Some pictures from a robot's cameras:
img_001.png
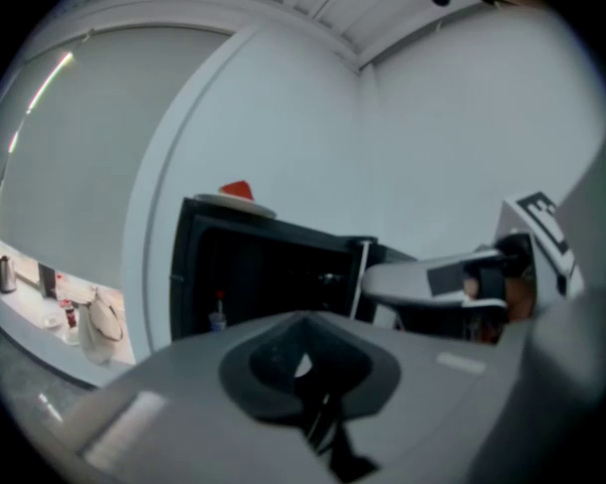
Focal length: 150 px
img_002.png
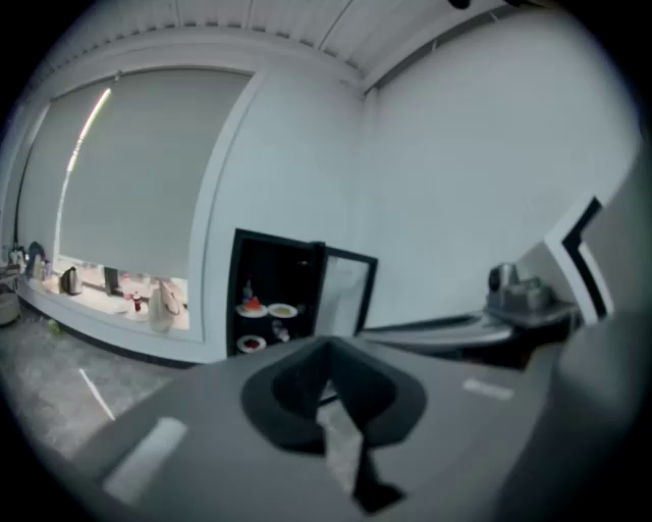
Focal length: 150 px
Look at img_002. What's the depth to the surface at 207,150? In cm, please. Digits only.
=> 72.2
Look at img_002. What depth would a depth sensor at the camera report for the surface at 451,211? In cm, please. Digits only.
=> 57.6
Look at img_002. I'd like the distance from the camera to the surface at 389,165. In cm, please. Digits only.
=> 88.8
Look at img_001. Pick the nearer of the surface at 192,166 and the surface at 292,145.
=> surface at 192,166
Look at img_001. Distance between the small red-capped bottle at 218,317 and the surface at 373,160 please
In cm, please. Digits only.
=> 107.3
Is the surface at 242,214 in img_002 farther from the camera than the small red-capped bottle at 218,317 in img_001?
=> yep
